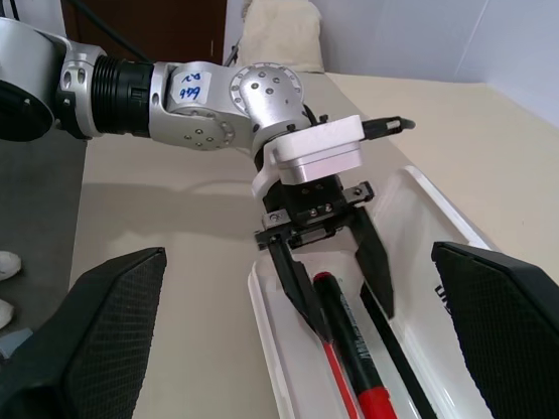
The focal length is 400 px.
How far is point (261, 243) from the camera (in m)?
0.284
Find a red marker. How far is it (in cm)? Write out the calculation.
Location: (373, 396)
Edges: (345, 368), (371, 358)
Size in pixels = √((371 - 345)² + (368 - 358)²) = 28 px
Actual size ≈ 1.8 cm
Depth = focal length · actual size / size in pixels = 400 · 1.8 / 28 = 25.7 cm
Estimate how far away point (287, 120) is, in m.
0.284
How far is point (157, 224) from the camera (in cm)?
34.2
